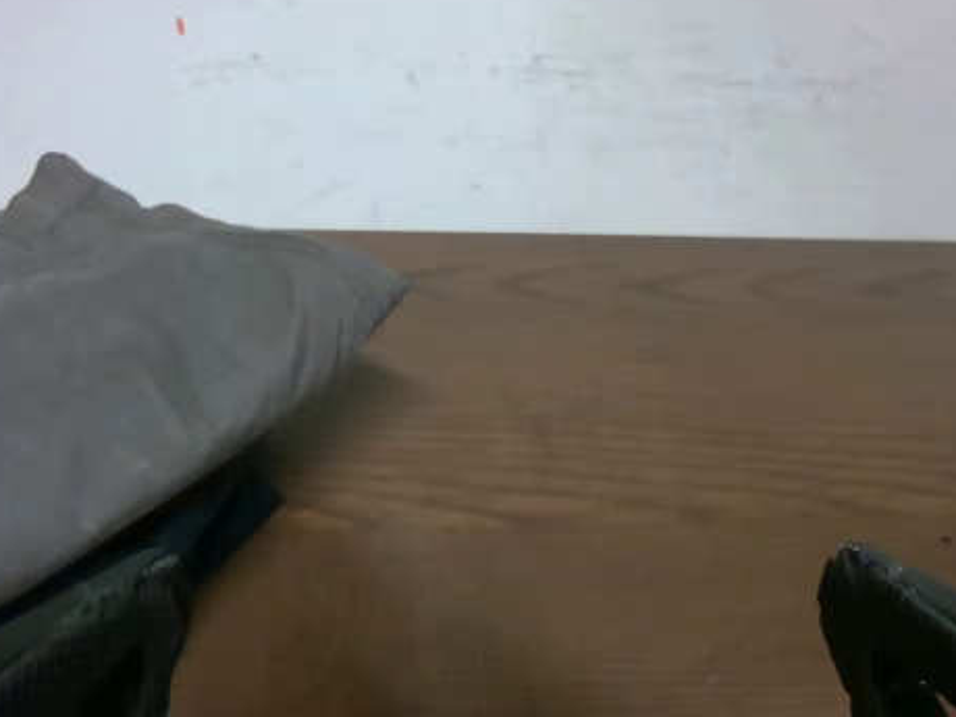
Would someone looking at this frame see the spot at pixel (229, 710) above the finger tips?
No.
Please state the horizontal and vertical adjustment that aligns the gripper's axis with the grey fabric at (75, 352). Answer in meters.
To center the grey fabric at (75, 352) on the tool axis, the gripper moves 0.155 m left and 0.036 m down.
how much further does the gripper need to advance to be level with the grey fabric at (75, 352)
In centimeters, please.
The gripper's remaining advance to be level with the grey fabric at (75, 352) is 14.3 cm.
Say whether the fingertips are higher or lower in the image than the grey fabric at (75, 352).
In the image, the fingertips appear lower than the grey fabric at (75, 352).
